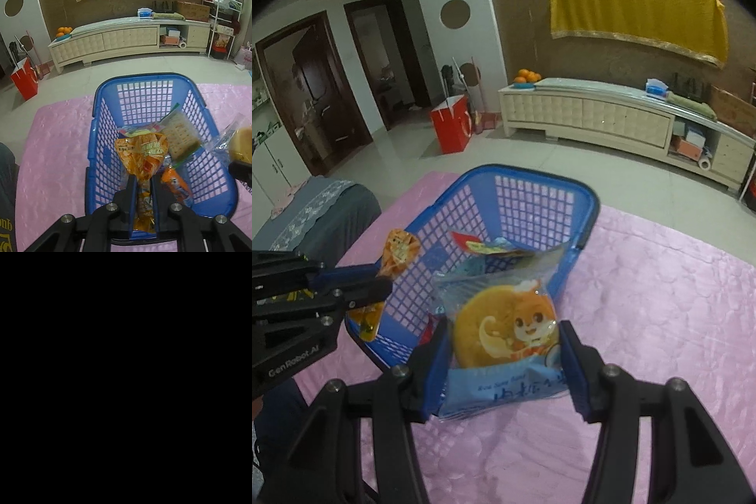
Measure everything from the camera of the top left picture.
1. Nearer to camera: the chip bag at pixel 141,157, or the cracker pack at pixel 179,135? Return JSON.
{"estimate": "chip bag"}
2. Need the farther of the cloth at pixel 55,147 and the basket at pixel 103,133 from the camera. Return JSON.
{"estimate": "cloth"}
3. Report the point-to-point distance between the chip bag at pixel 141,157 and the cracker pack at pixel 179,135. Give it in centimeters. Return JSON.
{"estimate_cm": 14.5}
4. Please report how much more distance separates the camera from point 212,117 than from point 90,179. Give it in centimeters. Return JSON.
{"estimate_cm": 2.9}
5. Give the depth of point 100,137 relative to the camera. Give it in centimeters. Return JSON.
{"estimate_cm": 21.7}
